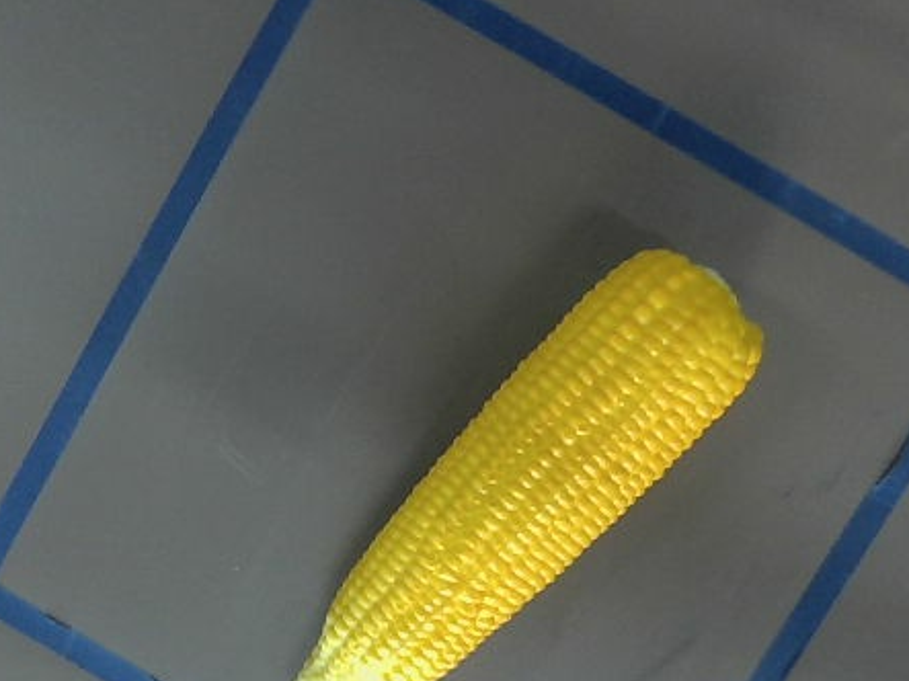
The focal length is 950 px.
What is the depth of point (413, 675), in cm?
27.3
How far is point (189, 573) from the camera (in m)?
0.309
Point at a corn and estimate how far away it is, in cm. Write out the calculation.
Location: (659, 347)
Edge pixels: (448, 449), (568, 565)
Size in pixels = sqrt((568 - 448)**2 + (565 - 449)**2) = 167 px
Actual size ~ 4.7 cm
Distance from the camera = focal length * actual size / size in pixels = 950 * 4.7 / 167 = 26.7 cm
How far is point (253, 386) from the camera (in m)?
0.304
